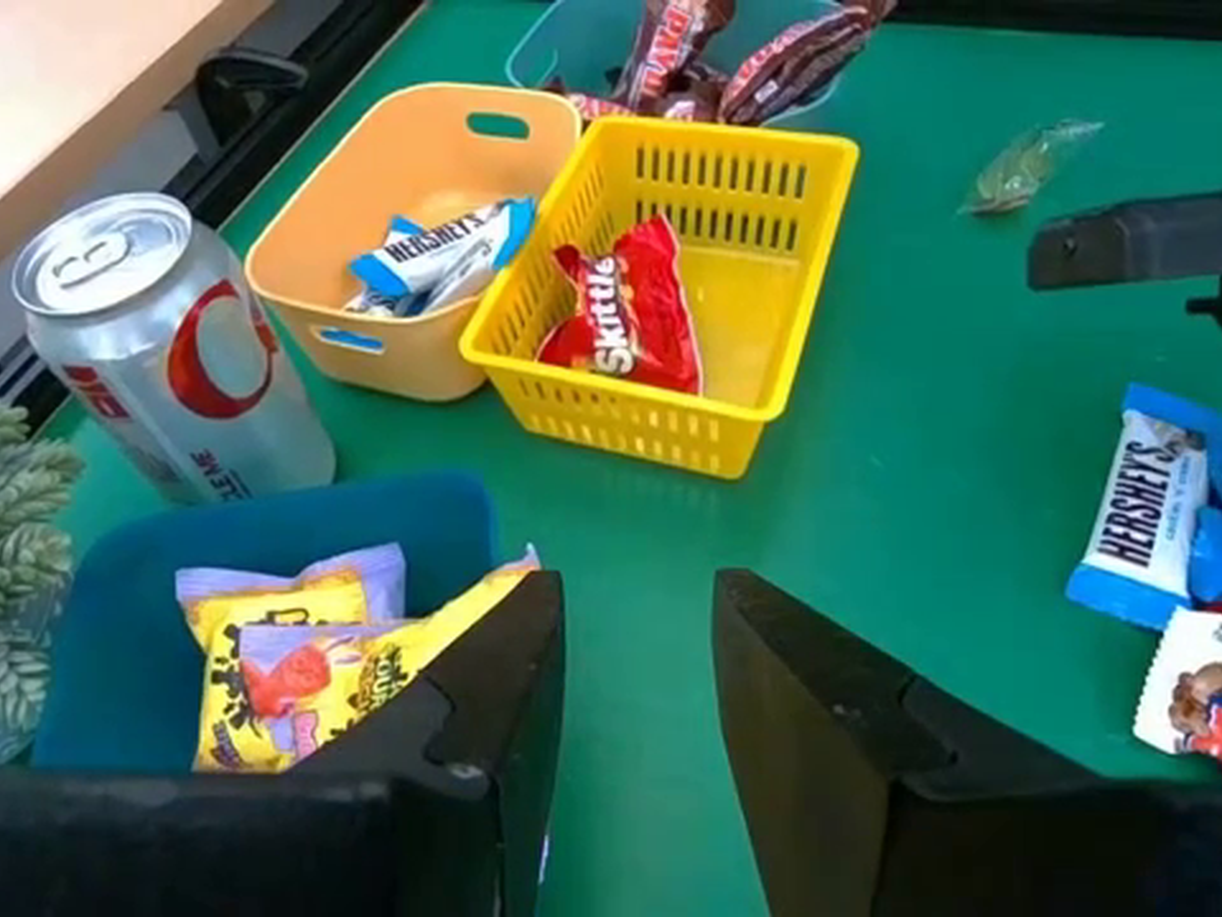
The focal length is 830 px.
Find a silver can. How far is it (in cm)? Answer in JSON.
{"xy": [148, 322], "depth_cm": 23.3}
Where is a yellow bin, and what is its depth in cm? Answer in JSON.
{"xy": [454, 149], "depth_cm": 41.1}
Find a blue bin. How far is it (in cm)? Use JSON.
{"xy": [126, 689], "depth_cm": 24.5}
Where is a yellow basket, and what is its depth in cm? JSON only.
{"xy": [747, 187], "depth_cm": 35.7}
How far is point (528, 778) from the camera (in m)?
0.073
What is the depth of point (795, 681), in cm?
7.4
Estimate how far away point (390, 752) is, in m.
0.061
